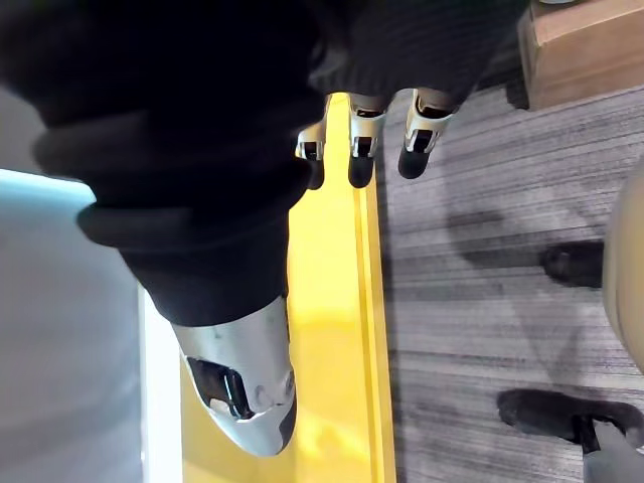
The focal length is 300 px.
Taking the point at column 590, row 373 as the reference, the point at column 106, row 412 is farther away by 13.5 inches.
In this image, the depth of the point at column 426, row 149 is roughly 6.5 inches.
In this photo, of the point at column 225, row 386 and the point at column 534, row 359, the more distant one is the point at column 534, row 359.
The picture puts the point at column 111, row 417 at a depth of 32.7 inches.
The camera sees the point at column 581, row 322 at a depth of 19.2 inches.
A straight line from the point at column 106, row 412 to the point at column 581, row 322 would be 42.9 inches long.
